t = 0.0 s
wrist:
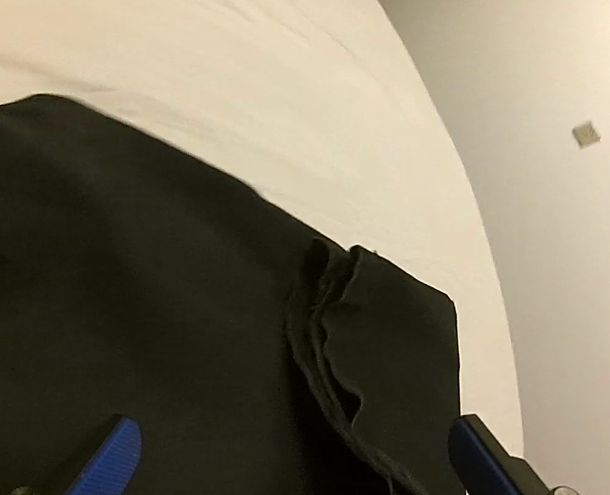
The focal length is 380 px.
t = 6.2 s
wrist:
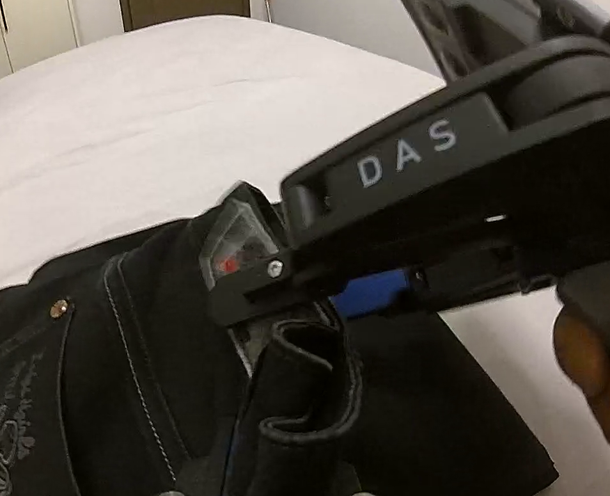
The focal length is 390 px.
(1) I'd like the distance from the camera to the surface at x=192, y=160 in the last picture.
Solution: 14.8 inches
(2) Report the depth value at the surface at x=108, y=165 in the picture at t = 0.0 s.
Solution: 5.4 inches
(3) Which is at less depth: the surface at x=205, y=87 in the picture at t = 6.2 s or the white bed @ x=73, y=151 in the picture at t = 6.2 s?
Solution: The white bed @ x=73, y=151 in the picture at t = 6.2 s
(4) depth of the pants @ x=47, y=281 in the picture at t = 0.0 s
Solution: 4.3 inches
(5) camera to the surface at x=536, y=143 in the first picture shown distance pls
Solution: 56.2 inches
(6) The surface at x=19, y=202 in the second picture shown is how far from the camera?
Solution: 13.5 inches
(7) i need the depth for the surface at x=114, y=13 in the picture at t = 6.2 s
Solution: 93.4 inches
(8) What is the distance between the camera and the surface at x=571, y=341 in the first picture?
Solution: 45.5 inches
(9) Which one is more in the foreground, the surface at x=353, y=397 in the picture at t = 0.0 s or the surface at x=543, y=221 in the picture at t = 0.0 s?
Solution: The surface at x=353, y=397 in the picture at t = 0.0 s
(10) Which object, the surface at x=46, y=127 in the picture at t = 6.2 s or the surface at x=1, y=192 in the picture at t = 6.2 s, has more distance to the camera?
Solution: The surface at x=46, y=127 in the picture at t = 6.2 s
